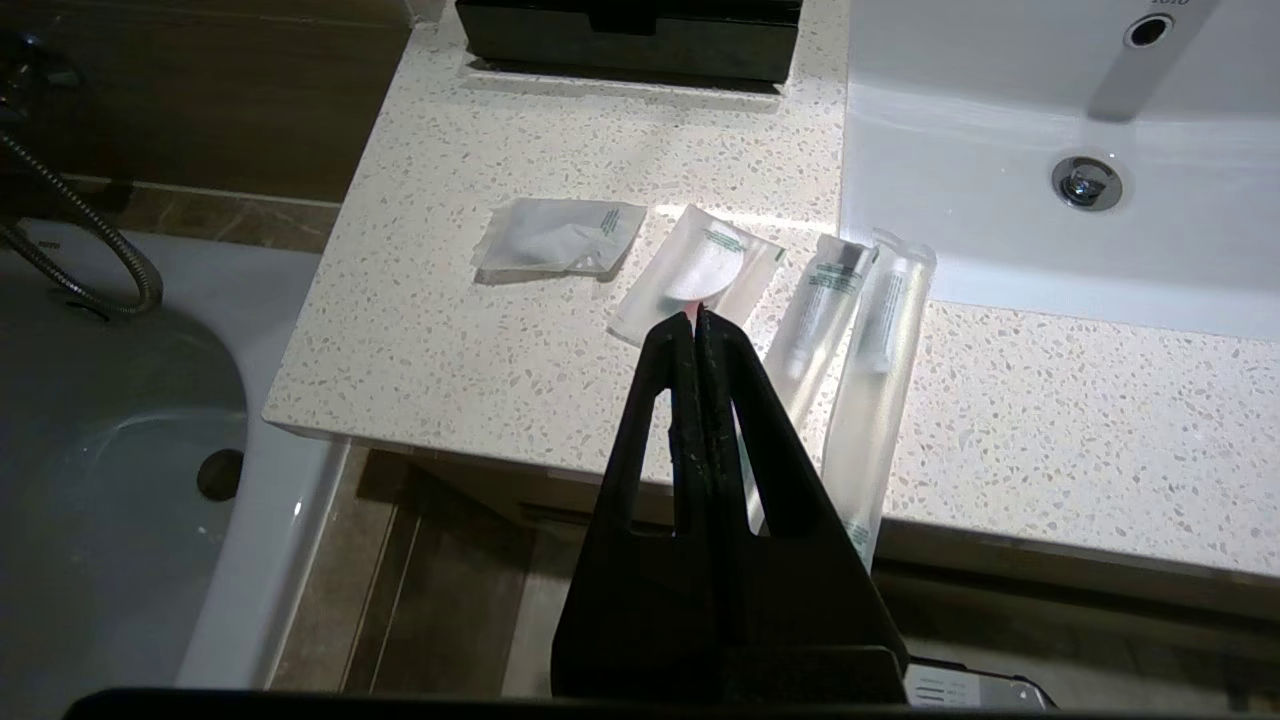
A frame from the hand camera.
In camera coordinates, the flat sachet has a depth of 38 cm.
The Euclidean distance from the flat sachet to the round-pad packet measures 9 cm.
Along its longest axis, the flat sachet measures 9 cm.
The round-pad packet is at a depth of 37 cm.
